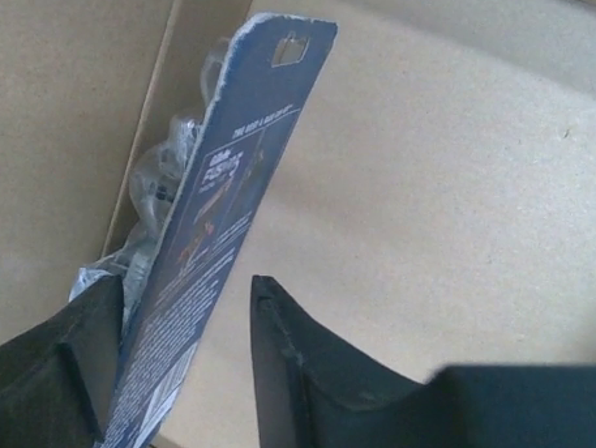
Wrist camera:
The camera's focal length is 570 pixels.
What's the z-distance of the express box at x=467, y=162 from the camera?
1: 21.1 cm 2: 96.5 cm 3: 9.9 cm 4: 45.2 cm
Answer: 1: 21.1 cm
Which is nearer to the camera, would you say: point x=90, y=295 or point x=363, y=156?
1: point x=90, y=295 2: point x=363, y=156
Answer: 1: point x=90, y=295
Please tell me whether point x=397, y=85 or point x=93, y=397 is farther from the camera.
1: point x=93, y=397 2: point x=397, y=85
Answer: 2: point x=397, y=85
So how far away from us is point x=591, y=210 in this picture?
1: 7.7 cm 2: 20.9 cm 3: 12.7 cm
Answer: 2: 20.9 cm
